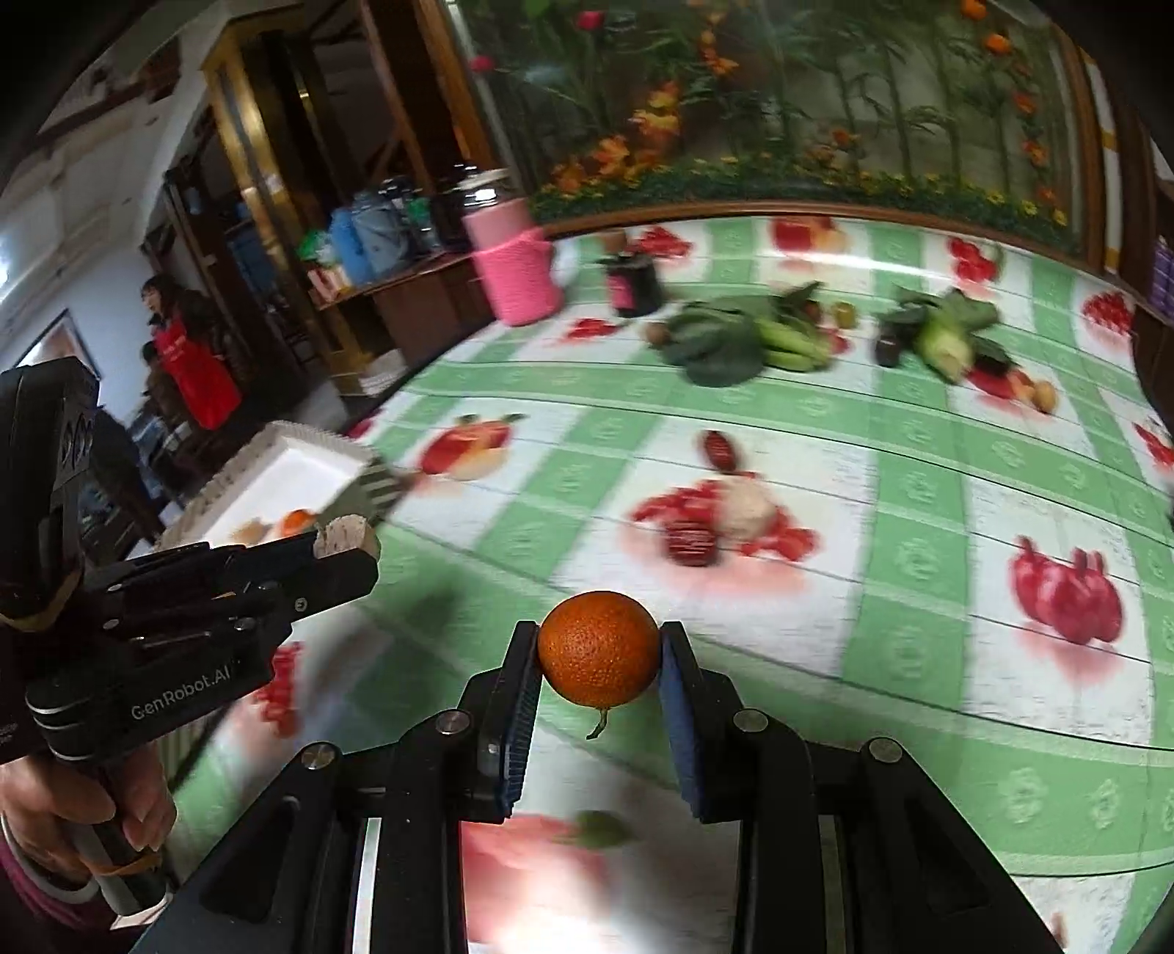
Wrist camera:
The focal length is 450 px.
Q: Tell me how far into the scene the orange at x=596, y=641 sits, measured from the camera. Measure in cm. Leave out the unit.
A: 10.4
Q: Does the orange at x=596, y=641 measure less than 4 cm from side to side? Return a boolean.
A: true
